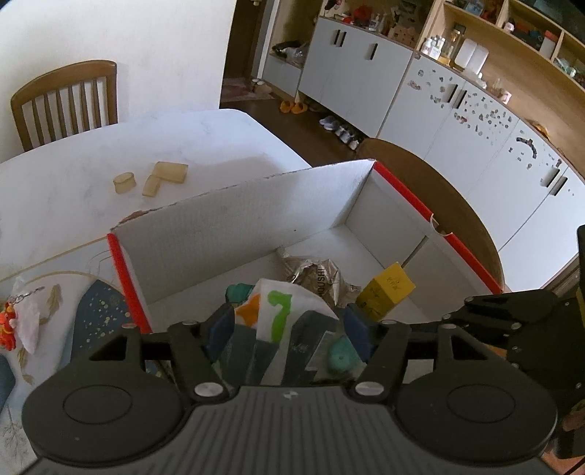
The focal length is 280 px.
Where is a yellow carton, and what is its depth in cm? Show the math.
Location: (384, 298)
Endpoints: (372, 278), (397, 305)
Span in the image = √((397 - 372)² + (305 - 278)²) = 37 px
Real span ≈ 3.2 cm
Distance = focal length × real span / span in the image = 280 × 3.2 / 37 = 24.2 cm
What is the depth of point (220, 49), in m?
0.998
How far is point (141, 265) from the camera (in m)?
0.196
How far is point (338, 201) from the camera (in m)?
0.324
